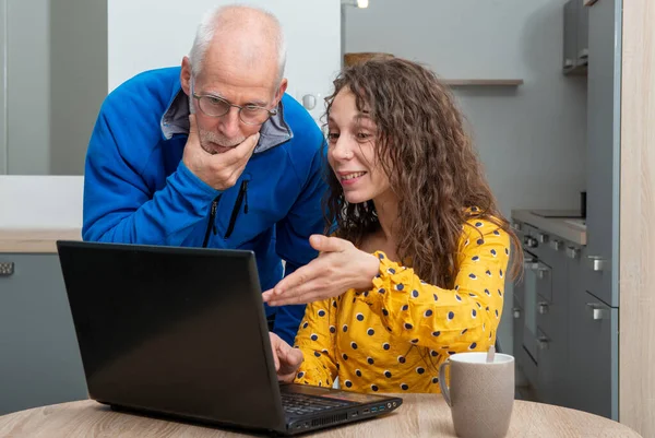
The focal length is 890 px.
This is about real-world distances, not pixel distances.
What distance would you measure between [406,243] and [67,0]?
228 cm

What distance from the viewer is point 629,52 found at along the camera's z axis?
2.49 m

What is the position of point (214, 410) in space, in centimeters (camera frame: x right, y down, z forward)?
(-13, 22, 100)

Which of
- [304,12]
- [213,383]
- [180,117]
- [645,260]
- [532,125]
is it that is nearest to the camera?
[213,383]

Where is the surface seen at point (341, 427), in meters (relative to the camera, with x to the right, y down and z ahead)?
(0.02, 0.24, 1.03)

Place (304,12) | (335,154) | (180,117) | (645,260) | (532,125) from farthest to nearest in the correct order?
(532,125), (304,12), (645,260), (180,117), (335,154)

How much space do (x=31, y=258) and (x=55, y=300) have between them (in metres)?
0.15

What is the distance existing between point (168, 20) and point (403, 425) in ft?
7.35

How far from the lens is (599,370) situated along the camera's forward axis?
2.68m

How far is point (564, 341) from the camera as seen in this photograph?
3238 mm

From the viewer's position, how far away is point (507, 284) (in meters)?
4.62

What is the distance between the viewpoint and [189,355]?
1.00m

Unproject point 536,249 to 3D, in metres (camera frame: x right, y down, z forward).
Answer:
(0.93, 0.14, 3.93)

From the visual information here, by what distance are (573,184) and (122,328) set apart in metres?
3.76

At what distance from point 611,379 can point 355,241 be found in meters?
1.31

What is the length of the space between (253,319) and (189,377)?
15cm

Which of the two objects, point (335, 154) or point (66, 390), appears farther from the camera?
point (66, 390)

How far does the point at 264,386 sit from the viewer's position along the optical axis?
0.94m

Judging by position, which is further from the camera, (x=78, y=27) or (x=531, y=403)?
(x=78, y=27)

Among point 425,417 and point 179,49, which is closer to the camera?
point 425,417

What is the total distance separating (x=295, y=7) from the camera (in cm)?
297

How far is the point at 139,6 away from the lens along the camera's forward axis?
2.97m

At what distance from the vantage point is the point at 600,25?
8.87 ft
